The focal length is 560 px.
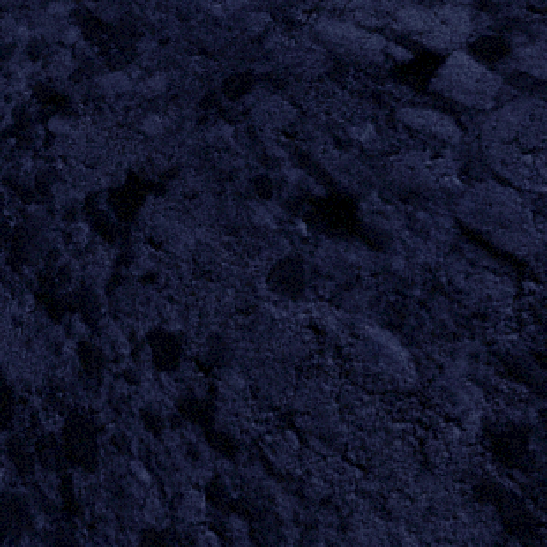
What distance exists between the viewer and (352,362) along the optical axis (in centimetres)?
193

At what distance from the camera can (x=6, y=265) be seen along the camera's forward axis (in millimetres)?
2627

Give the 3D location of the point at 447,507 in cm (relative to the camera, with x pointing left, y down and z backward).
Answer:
(-47, 63, -173)

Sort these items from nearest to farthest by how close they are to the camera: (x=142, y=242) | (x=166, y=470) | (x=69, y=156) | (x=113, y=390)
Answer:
(x=166, y=470)
(x=113, y=390)
(x=142, y=242)
(x=69, y=156)

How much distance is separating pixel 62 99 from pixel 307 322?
1920 millimetres

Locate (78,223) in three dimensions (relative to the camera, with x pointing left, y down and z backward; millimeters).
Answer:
(920, -244, -2543)

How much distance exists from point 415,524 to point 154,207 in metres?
1.50

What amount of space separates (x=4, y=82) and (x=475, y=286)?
2.89 meters

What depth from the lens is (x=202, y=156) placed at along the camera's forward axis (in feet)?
7.91

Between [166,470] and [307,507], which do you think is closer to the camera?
[307,507]

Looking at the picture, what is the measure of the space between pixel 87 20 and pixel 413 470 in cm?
287

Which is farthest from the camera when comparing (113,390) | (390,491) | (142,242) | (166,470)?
(142,242)

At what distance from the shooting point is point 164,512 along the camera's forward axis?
78.8 inches

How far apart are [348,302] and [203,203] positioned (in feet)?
2.44

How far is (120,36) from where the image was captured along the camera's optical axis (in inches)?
115

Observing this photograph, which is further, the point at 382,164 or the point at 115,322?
the point at 115,322

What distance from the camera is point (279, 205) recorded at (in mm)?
2194

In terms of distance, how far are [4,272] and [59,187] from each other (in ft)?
1.59

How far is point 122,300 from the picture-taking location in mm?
2321

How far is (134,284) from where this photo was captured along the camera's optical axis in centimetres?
232

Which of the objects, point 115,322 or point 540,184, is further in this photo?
point 115,322

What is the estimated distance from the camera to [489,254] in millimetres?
1877

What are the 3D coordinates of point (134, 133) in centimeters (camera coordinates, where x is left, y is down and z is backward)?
(68, -69, -261)
